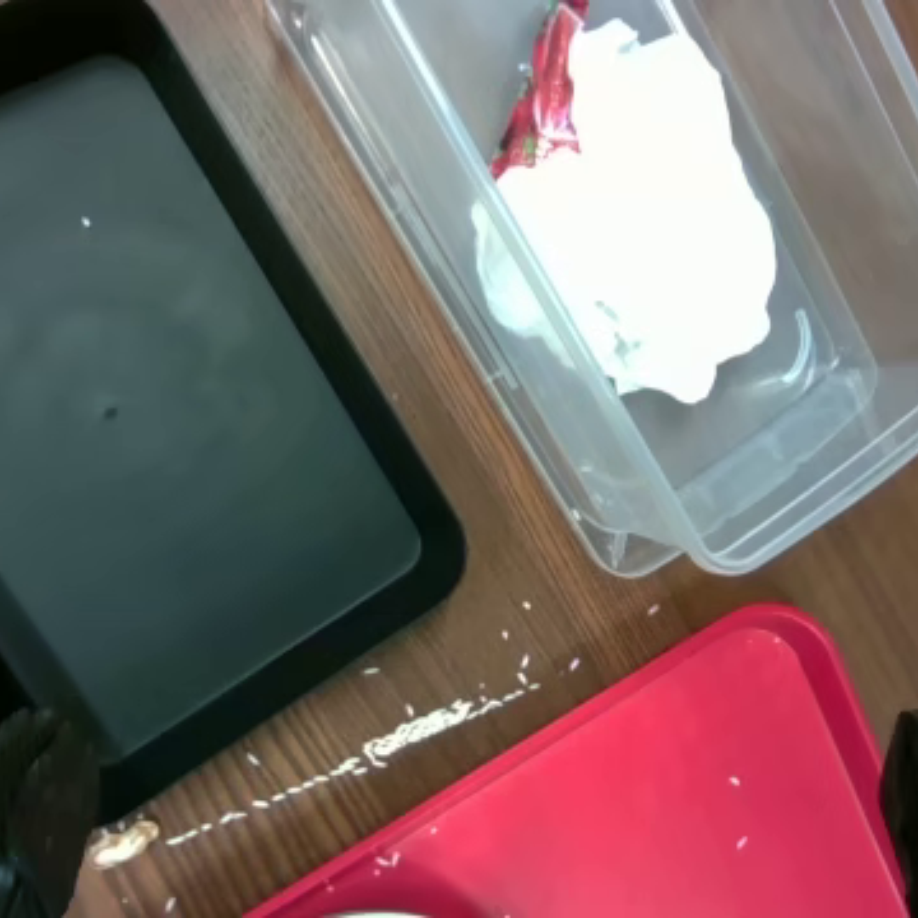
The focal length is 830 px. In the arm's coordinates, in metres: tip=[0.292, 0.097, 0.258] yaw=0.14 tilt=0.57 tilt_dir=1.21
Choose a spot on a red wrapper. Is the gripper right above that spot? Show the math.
Red wrapper: pixel (541, 131)
Spot straight below the gripper: (295, 562)
Offset right in the image ≈ 0.098 m
Offset up in the image ≈ 0.189 m
Image right, in the arm's axes = (cos(yaw), sin(yaw)) = (cos(0.14), sin(0.14)) = (0.990, 0.140)
Image up, in the arm's axes = (-sin(yaw), cos(yaw)) = (-0.140, 0.990)
Move = offset right × image right + offset up × image up = 0.098 × (0.990, 0.140) + 0.189 × (-0.140, 0.990) = (0.071, 0.201) m
Goal = tip + move = (0.292, 0.097) + (0.071, 0.201) = (0.363, 0.298) m
Length of the move = √(0.071² + 0.201²) = 0.213 m
Lined up (within 0.02 m)? 0.213 ≥ 0.02, so no
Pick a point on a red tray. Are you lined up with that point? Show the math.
Red tray: pixel (682, 804)
Spot straight below the gripper: (295, 562)
Offset right in the image ≈ 0.188 m
Offset up in the image ≈ -0.120 m
Image right, in the arm's axes = (cos(yaw), sin(yaw)) = (cos(0.14), sin(0.14)) = (0.990, 0.140)
Image up, in the arm's axes = (-sin(yaw), cos(yaw)) = (-0.140, 0.990)
Move = offset right × image right + offset up × image up = 0.188 × (0.990, 0.140) + (-0.120) × (-0.140, 0.990) = (0.203, -0.092) m
Goal = tip + move = (0.292, 0.097) + (0.203, -0.092) = (0.495, 0.005) m
Length of the move = √(0.203² + (-0.092)²) = 0.223 m
Lined up (within 0.02 m)? 0.223 ≥ 0.02, so no
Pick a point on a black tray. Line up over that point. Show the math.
Black tray: pixel (3, 317)
Spot straight below the gripper: (295, 562)
Offset right in the image ≈ -0.115 m
Offset up in the image ≈ 0.097 m
Image right, in the arm's axes = (cos(yaw), sin(yaw)) = (cos(0.14), sin(0.14)) = (0.990, 0.140)
Image up, in the arm's axes = (-sin(yaw), cos(yaw)) = (-0.140, 0.990)
Move = offset right × image right + offset up × image up = -0.115 × (0.990, 0.140) + 0.097 × (-0.140, 0.990) = (-0.127, 0.080) m
Goal = tip + move = (0.292, 0.097) + (-0.127, 0.080) = (0.165, 0.177) m
Length of the move = √((-0.127)² + 0.080²) = 0.150 m
Lined up before moving (within 0.02 m)? 0.150 ≥ 0.02, so no
